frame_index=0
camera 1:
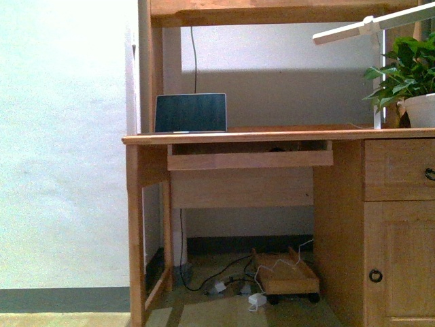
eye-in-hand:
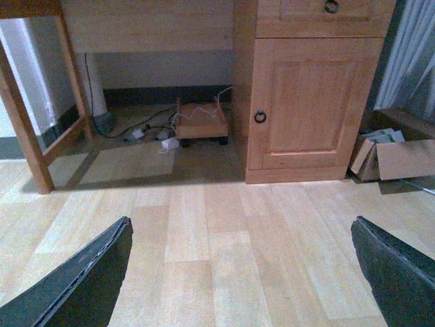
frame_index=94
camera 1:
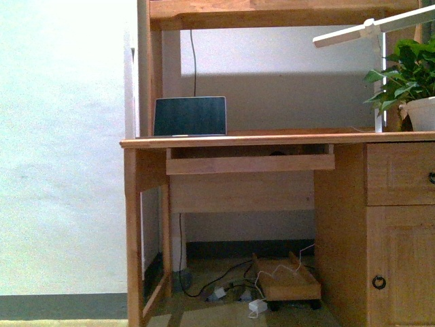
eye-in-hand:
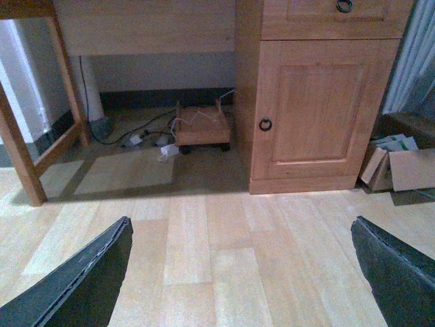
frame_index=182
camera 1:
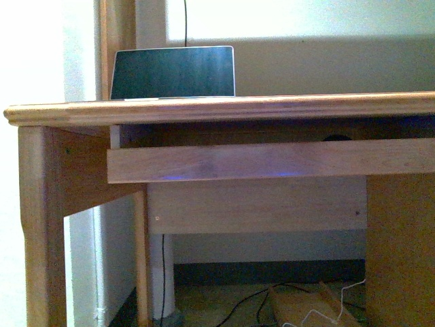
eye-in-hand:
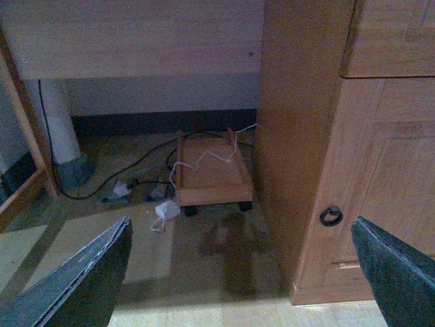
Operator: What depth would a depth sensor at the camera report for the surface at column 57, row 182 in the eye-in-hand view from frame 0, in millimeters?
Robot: Depth: 1109 millimetres.
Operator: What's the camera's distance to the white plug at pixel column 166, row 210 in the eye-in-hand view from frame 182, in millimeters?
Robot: About 929 millimetres.
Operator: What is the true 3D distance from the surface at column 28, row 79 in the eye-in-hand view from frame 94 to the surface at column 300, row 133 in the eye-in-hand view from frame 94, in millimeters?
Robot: Looks like 1097 millimetres.
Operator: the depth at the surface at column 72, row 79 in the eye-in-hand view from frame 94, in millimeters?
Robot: The surface at column 72, row 79 in the eye-in-hand view from frame 94 sits about 1208 millimetres away.
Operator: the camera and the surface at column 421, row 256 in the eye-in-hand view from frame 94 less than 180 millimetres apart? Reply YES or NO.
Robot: YES
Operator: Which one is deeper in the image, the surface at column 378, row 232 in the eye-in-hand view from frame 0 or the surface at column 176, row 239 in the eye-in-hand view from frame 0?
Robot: That's the surface at column 176, row 239 in the eye-in-hand view from frame 0.
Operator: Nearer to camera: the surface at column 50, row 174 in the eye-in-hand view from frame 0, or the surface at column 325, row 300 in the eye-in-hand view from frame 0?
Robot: The surface at column 325, row 300 in the eye-in-hand view from frame 0, by the look of it.
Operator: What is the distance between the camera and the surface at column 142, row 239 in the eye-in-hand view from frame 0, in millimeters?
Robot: 832 millimetres or so.
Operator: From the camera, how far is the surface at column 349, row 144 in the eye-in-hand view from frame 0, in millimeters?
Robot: I'd estimate 1014 millimetres.
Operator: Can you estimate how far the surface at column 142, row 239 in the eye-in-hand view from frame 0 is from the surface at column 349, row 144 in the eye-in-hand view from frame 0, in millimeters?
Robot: Straight line: 814 millimetres.
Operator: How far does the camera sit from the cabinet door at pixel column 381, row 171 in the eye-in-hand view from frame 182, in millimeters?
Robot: 443 millimetres, roughly.
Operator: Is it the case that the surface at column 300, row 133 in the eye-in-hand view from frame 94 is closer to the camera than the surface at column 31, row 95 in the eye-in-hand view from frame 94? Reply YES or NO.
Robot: YES
